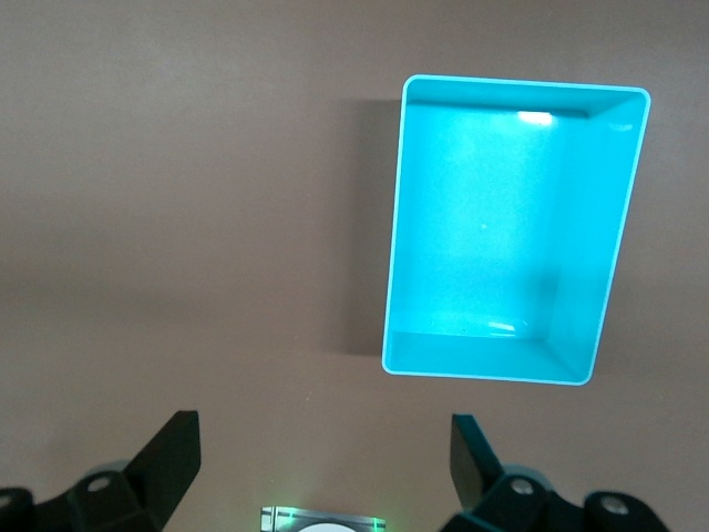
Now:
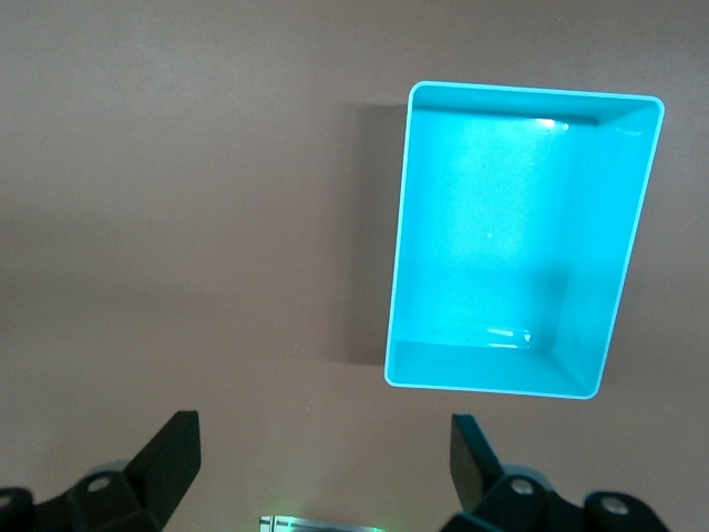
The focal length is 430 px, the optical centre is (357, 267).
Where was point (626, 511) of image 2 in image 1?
on the gripper
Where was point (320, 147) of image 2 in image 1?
[318, 142]
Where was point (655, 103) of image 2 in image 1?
[641, 94]
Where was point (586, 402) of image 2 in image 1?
[580, 388]
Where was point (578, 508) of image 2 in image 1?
on the gripper
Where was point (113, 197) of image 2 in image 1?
[115, 193]
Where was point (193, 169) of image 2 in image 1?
[193, 164]
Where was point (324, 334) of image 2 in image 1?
[322, 326]
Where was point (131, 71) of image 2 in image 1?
[132, 69]
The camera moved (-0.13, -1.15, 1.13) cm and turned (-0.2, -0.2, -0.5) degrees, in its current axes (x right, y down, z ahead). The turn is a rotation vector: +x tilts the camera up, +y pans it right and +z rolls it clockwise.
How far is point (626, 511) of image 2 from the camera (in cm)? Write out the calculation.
In image 1: it moves with the camera, so can't triangulate
Estimated depth ≈ 9.2 cm
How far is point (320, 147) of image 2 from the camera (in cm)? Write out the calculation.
In image 1: (318, 142)
Lens distortion: small
With the camera's turn undone = (318, 142) rotated by (0.2, 0.2, 0.5) degrees = (321, 140)
Shift in y = 140 − 147 = -7 px, too small to triangulate
Estimated depth ≈ 51.5 cm
